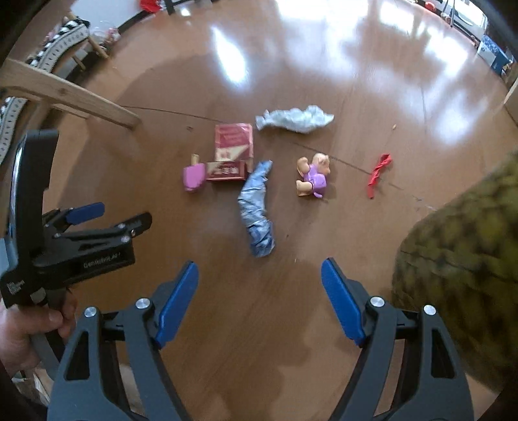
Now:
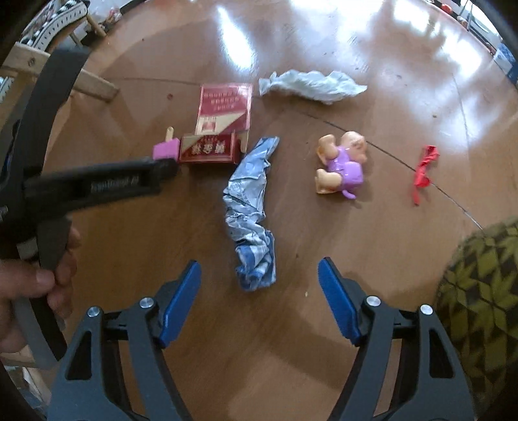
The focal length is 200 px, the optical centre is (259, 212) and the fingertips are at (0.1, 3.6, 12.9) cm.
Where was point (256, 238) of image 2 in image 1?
[261, 223]
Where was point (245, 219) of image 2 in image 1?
[253, 213]
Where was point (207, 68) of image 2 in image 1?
[216, 104]
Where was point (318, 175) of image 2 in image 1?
[297, 184]
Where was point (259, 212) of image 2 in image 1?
[262, 209]
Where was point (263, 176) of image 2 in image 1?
[263, 187]
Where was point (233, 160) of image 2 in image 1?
[243, 177]
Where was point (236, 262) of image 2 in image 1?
[249, 239]
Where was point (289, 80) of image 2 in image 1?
[277, 118]
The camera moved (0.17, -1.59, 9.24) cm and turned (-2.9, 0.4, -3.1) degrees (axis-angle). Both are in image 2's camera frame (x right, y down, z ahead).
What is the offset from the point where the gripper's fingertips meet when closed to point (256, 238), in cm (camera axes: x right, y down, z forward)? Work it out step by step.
Same point in image 1: (261, 223)
Lens distortion: small
With the camera's turn undone = (261, 223) rotated by (2.9, -0.4, 3.1) degrees = (259, 213)
Shift in y = 213 - 238 = -25 px
Pixels from centre = 213 - 212 = 1 px
Depth = (focal length * move down - pixels from centre * move ahead) / shift = (200 * (-1.59) - 1 * 9.24) / (-25) = (-318 - 9.24) / (-25) = -327.24 / (-25) = 13.1 cm
Right of the camera = (x - centre x) * depth / focal length = (256 - 259) * 13.1 / 200 = -0.2 cm
Down from the camera = (y - centre y) * depth / focal length = (238 - 212) * 13.1 / 200 = 1.7 cm
From the fingertips = (right, down, depth) - fingertips = (-0.2, 1.7, 13.1) - (0.1, 3.6, 12.9) = (-0.3, -1.9, 0.2) cm
Between the fingers? maybe
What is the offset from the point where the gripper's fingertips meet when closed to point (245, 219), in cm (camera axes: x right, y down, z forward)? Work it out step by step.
Same point in image 1: (253, 213)
Lens distortion: small
With the camera's turn undone = (253, 213) rotated by (2.9, -0.4, 3.1) degrees = (252, 203)
Shift in y = 203 - 219 = -16 px
Pixels from centre = 203 - 212 = -9 px
Depth = (focal length * move down - pixels from centre * move ahead) / shift = (200 * (-1.59) - (-9) * 9.24) / (-16) = (-318 - (-83.16)) / (-16) = -234.84 / (-16) = 14.7 cm
Right of the camera = (x - centre x) * depth / focal length = (245 - 259) * 14.7 / 200 = -1.0 cm
Down from the camera = (y - centre y) * depth / focal length = (219 - 212) * 14.7 / 200 = 0.5 cm
From the fingertips = (right, down, depth) - fingertips = (-1.0, 0.5, 14.7) - (0.1, 3.6, 12.9) = (-1.1, -3.1, 1.8) cm
Between the fingers? no
